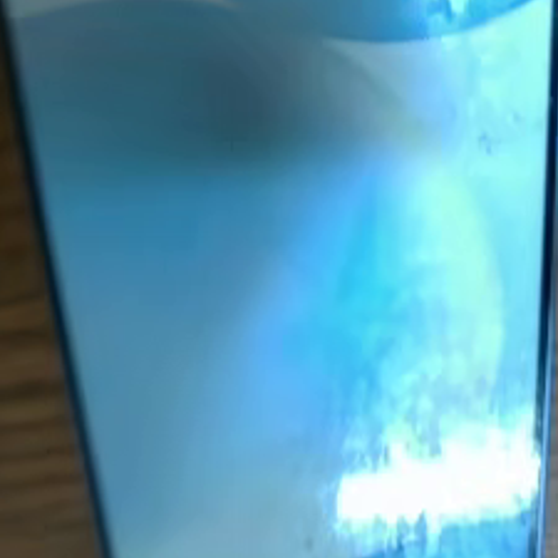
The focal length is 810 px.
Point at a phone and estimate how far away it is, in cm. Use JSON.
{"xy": [281, 23], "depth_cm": 10.4}
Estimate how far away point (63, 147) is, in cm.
10.8
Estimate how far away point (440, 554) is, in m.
0.139
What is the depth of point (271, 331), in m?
0.120
